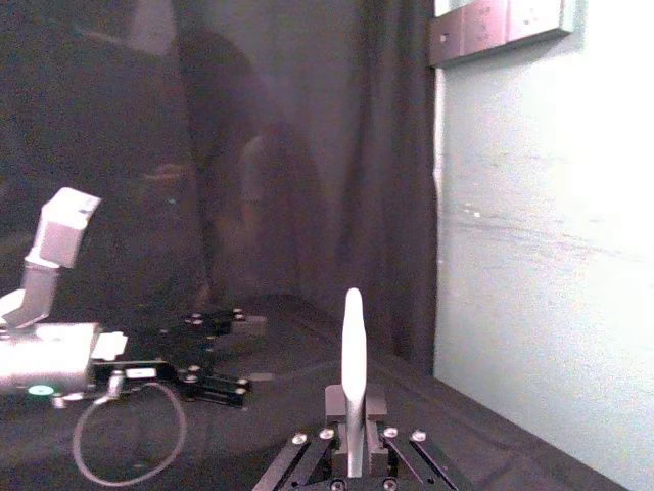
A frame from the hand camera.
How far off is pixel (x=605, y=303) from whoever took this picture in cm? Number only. 63.4
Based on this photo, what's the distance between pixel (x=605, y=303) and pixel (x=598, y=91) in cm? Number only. 32.9
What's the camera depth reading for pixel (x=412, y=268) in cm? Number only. 89.5
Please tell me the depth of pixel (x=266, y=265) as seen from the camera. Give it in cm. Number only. 89.4
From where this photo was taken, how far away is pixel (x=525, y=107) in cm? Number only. 70.6
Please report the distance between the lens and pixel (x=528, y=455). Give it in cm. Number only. 38.7
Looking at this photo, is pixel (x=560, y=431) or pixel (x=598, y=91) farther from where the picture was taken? pixel (x=560, y=431)
